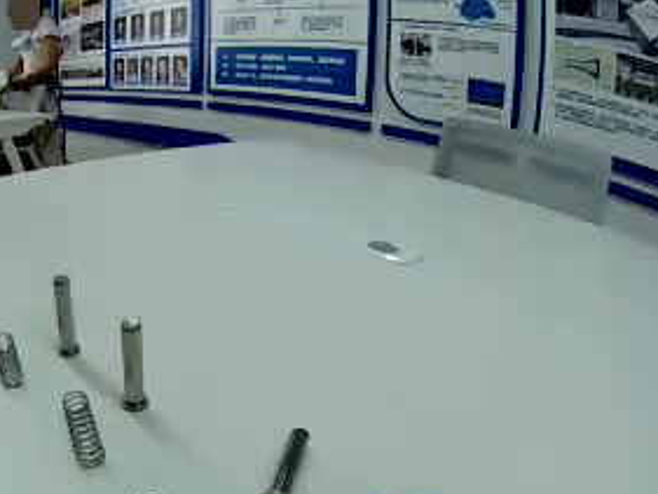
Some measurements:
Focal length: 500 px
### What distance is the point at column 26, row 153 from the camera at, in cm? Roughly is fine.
218 centimeters

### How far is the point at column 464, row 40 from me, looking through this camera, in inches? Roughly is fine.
82 inches

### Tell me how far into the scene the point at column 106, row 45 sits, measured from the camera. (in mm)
3518 millimeters

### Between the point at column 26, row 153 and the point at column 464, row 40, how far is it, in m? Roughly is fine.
2.24 meters

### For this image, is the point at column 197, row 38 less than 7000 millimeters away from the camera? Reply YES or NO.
YES

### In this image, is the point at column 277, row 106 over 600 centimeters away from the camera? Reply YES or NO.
NO

